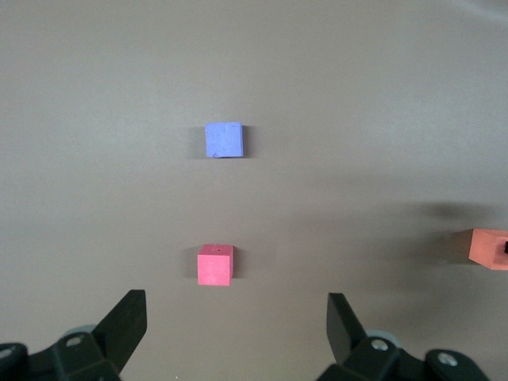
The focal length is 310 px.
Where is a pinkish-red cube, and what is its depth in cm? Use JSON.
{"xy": [215, 265], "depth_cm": 56.6}
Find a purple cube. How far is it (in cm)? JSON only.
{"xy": [223, 140], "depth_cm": 53.4}
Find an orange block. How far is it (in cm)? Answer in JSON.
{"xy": [486, 248], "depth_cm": 56.9}
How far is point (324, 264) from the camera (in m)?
0.622
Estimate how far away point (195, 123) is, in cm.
58.8
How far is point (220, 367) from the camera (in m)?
0.660
